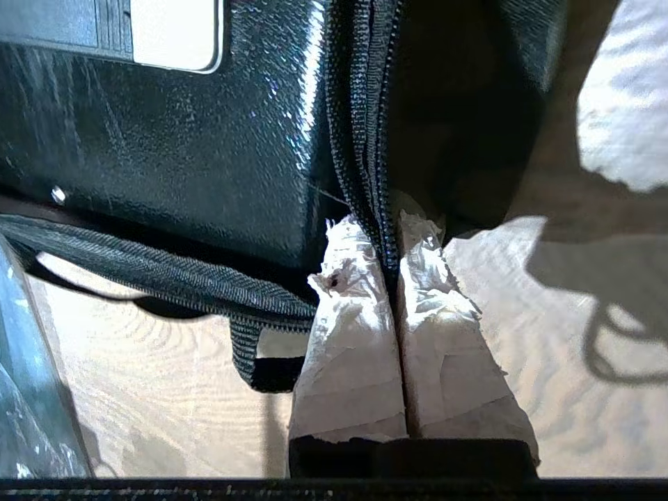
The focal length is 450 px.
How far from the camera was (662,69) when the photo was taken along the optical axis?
0.188 meters

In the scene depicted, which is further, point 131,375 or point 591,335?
point 131,375

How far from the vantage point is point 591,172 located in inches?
8.55

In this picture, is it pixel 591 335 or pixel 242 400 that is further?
pixel 242 400

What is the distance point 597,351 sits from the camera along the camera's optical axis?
0.240 metres

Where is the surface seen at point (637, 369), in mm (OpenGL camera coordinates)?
(161, -63, -230)

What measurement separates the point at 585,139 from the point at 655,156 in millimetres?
31

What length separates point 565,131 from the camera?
21.8 cm

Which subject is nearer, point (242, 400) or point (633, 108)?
point (633, 108)

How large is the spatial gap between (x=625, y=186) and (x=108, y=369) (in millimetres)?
580

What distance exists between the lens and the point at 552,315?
0.818 feet

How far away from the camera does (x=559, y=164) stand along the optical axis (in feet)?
0.735

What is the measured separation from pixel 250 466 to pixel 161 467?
0.188 meters

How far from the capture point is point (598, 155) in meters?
0.213

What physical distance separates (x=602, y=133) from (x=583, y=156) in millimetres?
13

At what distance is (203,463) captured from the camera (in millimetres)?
518

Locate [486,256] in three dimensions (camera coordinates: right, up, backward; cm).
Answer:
(8.8, -0.3, -25.7)

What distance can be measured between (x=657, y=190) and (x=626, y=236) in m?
0.026

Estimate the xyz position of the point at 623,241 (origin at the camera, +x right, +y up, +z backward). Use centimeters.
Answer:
(14.5, 0.5, -21.8)

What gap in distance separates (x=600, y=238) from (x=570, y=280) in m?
0.028

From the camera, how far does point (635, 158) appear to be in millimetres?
204
